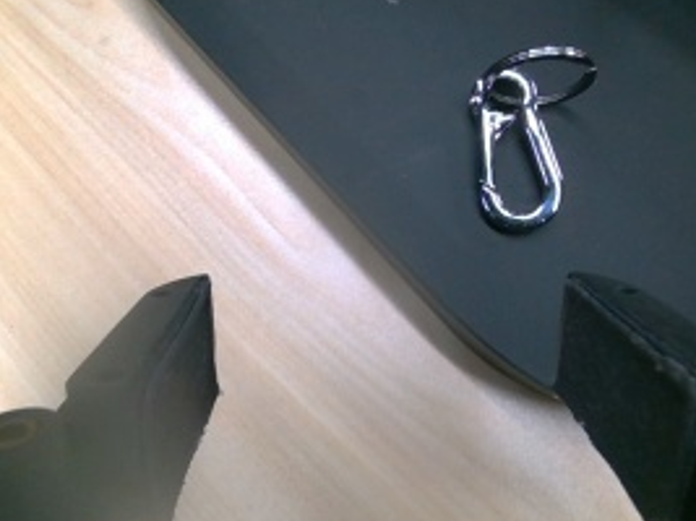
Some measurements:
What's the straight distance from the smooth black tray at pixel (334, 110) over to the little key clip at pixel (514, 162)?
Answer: Straight line: 5.8 cm.
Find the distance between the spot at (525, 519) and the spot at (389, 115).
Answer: Around 12.5 cm, point to point.
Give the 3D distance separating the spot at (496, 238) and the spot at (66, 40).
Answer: Approximately 15.6 cm.
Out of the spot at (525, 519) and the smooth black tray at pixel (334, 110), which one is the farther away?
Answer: The more distant is the smooth black tray at pixel (334, 110).
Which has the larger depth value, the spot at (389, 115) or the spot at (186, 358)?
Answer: The spot at (389, 115) is the farther one.
